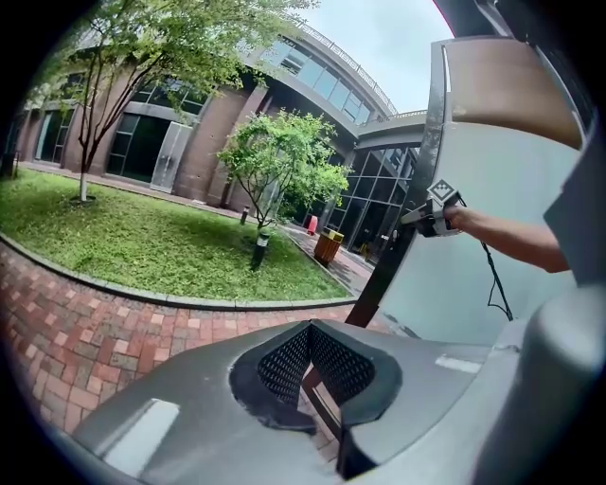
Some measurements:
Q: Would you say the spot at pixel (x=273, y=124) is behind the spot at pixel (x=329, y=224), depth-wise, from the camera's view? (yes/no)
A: No
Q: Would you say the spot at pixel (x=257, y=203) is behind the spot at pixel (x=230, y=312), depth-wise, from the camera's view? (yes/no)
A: Yes
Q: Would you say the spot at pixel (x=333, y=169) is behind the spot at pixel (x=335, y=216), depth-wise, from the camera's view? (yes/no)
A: No
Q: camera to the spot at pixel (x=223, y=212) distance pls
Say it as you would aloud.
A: Four hundred forty centimetres
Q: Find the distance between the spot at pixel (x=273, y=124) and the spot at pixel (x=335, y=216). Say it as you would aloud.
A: Five hundred six centimetres
